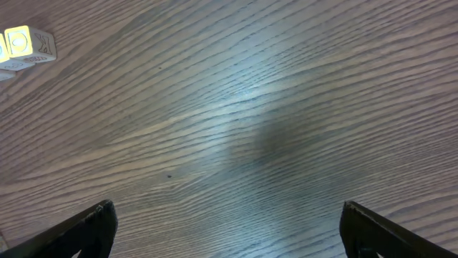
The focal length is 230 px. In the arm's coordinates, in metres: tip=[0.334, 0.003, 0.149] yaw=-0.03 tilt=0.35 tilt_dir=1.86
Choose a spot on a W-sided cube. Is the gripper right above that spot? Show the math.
W-sided cube: pixel (31, 45)
Where the gripper would land: (244, 146)
Error right in the image ~ -0.225 m
Error up in the image ~ 0.106 m
Image right, in the arm's axes = (cos(yaw), sin(yaw)) = (cos(-0.03), sin(-0.03)) = (1.000, -0.030)
Image up, in the arm's axes = (-sin(yaw), cos(yaw)) = (0.030, 1.000)
Move = error right * image right + error up * image up = -0.225 * (1.000, -0.030) + 0.106 * (0.030, 1.000) = (-0.222, 0.113) m
Target = tip + move = (0.334, 0.003) + (-0.222, 0.113) = (0.112, 0.116) m
Length of the move = sqrt((-0.222)**2 + 0.113**2) = 0.249 m
Lined up (within 0.02 m)? 0.249 >= 0.02, so no
